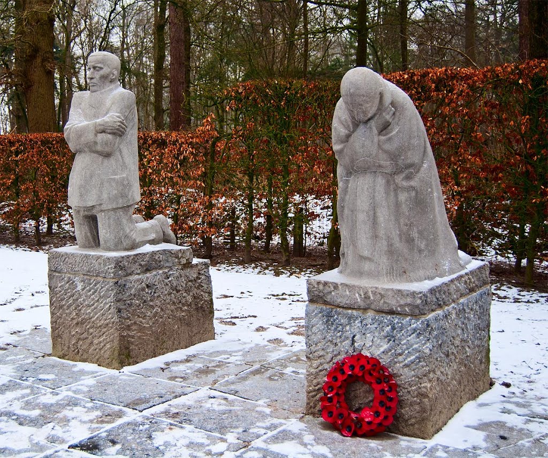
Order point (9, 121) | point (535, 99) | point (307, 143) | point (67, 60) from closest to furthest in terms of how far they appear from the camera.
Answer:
point (535, 99) → point (307, 143) → point (67, 60) → point (9, 121)

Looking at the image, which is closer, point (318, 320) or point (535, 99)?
point (318, 320)

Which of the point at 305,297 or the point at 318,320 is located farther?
the point at 305,297

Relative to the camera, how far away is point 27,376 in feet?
15.2

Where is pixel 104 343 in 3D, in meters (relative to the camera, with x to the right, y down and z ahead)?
(-1.35, 0.91, 4.90)

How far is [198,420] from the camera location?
3.75 metres

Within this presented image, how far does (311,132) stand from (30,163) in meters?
5.80

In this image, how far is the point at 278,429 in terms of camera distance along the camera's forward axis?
3.56 metres

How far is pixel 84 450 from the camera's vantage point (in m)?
3.33

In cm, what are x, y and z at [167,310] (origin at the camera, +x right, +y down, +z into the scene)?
(-91, 69, 526)

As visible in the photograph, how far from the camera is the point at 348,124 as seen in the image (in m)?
3.63

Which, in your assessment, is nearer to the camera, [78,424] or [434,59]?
[78,424]

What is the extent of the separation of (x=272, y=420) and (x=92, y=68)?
3197 mm

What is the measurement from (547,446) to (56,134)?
10157 millimetres

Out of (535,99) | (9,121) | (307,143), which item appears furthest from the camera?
(9,121)

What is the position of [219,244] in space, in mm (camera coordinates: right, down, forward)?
(-1013, 282, 11383)

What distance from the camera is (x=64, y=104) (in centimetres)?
2250

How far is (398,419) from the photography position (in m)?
3.48

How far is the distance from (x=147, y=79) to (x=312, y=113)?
1420cm

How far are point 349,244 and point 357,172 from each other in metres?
0.44

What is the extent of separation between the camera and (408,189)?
3.62 meters

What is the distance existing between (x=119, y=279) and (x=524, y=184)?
16.5ft

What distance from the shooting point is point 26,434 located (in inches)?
140
